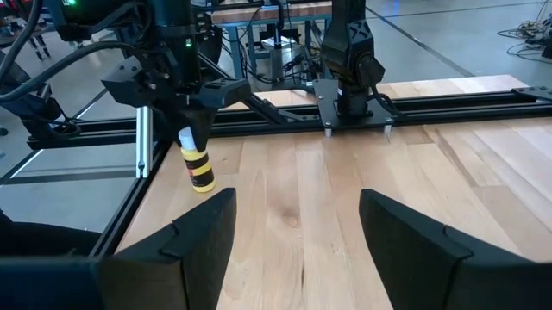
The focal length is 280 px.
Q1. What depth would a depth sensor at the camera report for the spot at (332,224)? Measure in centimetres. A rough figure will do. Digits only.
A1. 36

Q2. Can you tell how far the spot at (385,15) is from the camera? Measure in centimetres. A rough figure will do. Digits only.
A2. 446

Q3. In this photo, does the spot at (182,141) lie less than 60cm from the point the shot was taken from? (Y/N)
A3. Y

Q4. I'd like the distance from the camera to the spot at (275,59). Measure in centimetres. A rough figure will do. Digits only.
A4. 289

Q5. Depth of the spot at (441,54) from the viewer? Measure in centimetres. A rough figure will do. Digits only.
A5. 300

